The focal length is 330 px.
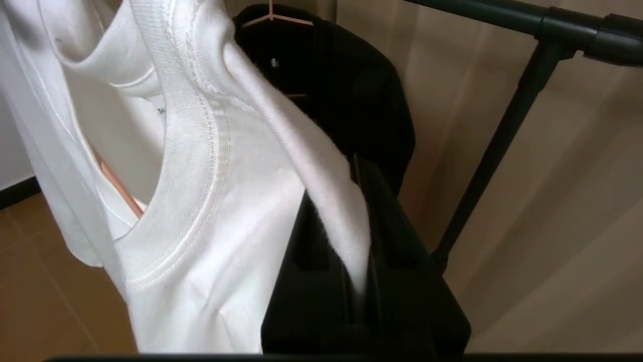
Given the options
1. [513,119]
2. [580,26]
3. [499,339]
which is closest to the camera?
[580,26]

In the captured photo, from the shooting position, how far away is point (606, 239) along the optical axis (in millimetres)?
570

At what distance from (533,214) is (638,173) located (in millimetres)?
189

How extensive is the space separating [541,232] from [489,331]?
1.557 feet

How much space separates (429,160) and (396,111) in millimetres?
175

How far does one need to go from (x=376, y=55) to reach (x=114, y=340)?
1266 millimetres

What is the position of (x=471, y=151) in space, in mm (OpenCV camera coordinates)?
(314, -60, 663)

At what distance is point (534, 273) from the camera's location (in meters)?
0.720

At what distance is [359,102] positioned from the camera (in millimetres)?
634

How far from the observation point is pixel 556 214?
61.2 centimetres

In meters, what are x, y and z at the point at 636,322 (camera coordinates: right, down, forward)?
(0.617, 0.276, 0.618)

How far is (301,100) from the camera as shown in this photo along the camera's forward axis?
0.613 meters

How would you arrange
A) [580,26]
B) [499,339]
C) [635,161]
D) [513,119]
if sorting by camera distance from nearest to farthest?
[580,26]
[513,119]
[635,161]
[499,339]

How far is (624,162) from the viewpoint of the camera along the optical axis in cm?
48.7

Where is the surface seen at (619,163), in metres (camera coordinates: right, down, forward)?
(0.467, -0.026, 0.493)

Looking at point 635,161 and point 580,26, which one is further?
point 635,161

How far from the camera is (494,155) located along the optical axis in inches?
15.29

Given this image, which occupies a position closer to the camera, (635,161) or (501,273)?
(635,161)

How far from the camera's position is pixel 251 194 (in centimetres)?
14.5

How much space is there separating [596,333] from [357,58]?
0.782 meters

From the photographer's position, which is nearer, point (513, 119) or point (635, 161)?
point (513, 119)

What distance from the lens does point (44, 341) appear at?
110.9 cm

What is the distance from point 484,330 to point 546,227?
1.643 feet
